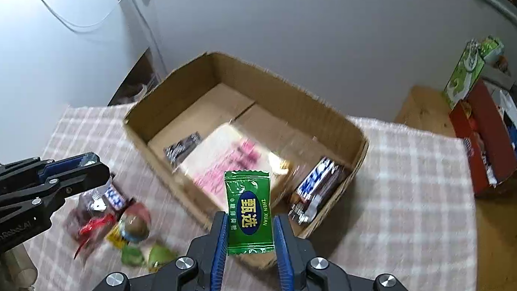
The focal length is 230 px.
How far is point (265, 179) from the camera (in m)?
0.123
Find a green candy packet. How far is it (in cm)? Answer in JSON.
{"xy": [248, 211], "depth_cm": 11.9}
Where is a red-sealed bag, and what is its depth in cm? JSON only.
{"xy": [89, 224], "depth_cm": 23.9}
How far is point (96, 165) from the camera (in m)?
0.146
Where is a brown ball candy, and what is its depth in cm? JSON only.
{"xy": [135, 228], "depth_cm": 24.0}
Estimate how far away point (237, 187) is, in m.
0.122
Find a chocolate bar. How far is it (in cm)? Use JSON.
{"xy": [115, 196], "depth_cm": 26.1}
